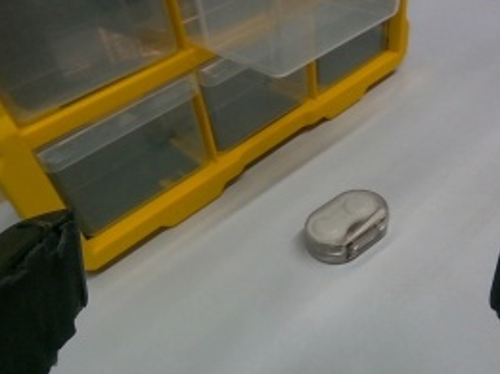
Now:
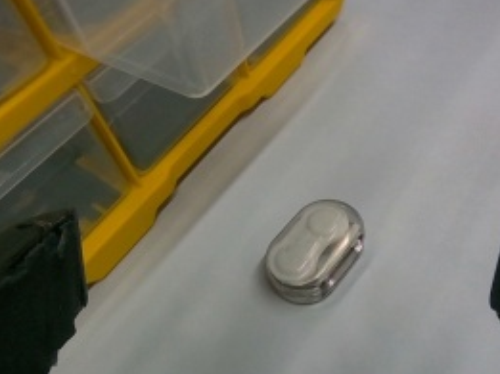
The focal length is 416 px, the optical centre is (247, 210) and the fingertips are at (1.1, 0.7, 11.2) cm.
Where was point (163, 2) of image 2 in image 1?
[270, 21]
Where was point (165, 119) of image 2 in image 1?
[247, 121]
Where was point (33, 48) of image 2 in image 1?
[170, 40]
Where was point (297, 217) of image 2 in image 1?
[336, 199]
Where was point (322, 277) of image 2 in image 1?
[349, 240]
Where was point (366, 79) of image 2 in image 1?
[414, 115]
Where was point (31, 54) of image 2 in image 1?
[167, 44]
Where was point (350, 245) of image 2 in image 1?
[375, 223]
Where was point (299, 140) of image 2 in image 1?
[349, 152]
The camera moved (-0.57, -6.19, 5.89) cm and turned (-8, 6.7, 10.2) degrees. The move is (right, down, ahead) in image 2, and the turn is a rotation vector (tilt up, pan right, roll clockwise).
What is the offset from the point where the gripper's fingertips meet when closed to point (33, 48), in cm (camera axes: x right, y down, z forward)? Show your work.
In image 1: (170, 40)
Lens distortion: small
With the camera's turn undone = (170, 40) rotated by (8, -6.7, -10.2) degrees = (73, -16)
Shift in y = -16 − 48 = -64 px
Pixels from centre = -16 − 210 = -226 px
Depth = (focal length × move down − pixels from centre × move ahead) ÷ shift = (416 × (-6.19) − (-226) × 5.89) ÷ (-64) = (-2575.04 − (-1331.14)) ÷ (-64) = -1243.9 ÷ (-64) = 19.4 cm
Right of the camera = (x − centre x) × depth ÷ focal length = (33 − 247) × 19.4 ÷ 416 = -10.0 cm
Down from the camera = (y − centre y) × depth ÷ focal length = (48 − 210) × 19.4 ÷ 416 = -7.6 cm
Offset = (right, down, depth) − fingertips = (-10.0, -7.6, 19.4) − (1.1, 0.7, 11.2) = (-11.1, -8.3, 8.2) cm
Between the fingers? no
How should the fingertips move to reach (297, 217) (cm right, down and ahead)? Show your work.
In image 1: (336, 199)
Lens distortion: small
With the camera's turn undone = (336, 199) rotated by (8, -6.7, -10.2) degrees = (279, 130)
Shift in y = 130 − 217 = -87 px
Pixels from centre = 130 − 210 = -80 px
Depth = (focal length × move down − pixels from centre × move ahead) ÷ shift = (416 × (-6.19) − (-80) × 5.89) ÷ (-87) = (-2575.04 − (-471.2)) ÷ (-87) = -2103.84 ÷ (-87) = 24.2 cm
Right of the camera = (x − centre x) × depth ÷ focal length = (297 − 247) × 24.2 ÷ 416 = 2.9 cm
Down from the camera = (y − centre y) × depth ÷ focal length = (217 − 210) × 24.2 ÷ 416 = 0.4 cm
Offset = (right, down, depth) − fingertips = (2.9, 0.4, 24.2) − (1.1, 0.7, 11.2) = (1.8, -0.3, 13.0) cm
Between the fingers? no
